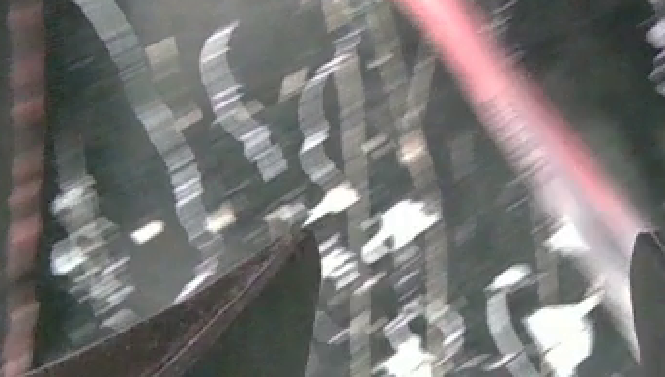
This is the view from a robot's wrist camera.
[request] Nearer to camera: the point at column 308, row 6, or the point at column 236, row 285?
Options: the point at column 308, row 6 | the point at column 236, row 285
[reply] the point at column 236, row 285
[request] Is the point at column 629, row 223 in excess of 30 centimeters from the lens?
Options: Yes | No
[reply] No
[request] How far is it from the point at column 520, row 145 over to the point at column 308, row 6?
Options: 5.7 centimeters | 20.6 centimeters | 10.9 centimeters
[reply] 5.7 centimeters
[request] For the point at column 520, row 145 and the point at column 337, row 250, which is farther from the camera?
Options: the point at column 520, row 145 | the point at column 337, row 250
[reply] the point at column 337, row 250
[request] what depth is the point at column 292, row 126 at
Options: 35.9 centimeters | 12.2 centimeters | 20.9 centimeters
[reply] 20.9 centimeters
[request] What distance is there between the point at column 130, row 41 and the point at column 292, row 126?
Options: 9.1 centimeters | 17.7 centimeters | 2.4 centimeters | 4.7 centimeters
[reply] 4.7 centimeters
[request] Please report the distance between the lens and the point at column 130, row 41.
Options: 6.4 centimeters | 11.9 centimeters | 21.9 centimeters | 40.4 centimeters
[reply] 21.9 centimeters
